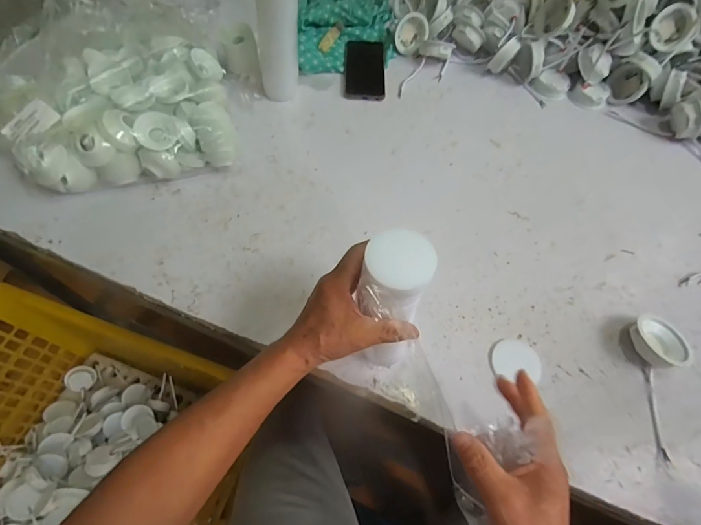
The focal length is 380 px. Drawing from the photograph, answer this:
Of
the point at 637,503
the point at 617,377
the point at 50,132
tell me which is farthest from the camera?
the point at 50,132

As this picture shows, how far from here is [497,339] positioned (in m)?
0.482

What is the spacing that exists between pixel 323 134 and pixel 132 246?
344 millimetres

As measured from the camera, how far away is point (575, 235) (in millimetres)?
560

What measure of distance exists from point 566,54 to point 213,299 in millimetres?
744

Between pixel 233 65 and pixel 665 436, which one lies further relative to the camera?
pixel 233 65

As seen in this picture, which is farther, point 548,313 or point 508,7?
point 508,7

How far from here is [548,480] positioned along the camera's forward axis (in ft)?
0.946

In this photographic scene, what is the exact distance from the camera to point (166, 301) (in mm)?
485

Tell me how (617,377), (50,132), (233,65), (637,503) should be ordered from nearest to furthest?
(637,503) < (617,377) < (50,132) < (233,65)

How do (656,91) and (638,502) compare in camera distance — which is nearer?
(638,502)

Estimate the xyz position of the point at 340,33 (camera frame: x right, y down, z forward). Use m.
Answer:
(-0.021, -0.456, 0.753)

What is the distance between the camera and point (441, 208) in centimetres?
57.7

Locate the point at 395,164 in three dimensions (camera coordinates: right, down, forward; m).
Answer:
(0.074, -0.161, 0.621)

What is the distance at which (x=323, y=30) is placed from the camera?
74.9cm

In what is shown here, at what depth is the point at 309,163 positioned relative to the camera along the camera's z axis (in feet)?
2.004

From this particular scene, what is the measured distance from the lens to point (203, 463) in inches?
11.66

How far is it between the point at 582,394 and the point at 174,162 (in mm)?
618

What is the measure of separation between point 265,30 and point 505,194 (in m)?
0.452

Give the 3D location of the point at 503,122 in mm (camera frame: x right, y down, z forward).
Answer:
(275, -252, 679)

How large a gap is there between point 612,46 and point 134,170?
2.730 feet

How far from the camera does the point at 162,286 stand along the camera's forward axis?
1.627ft

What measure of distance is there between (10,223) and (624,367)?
837mm
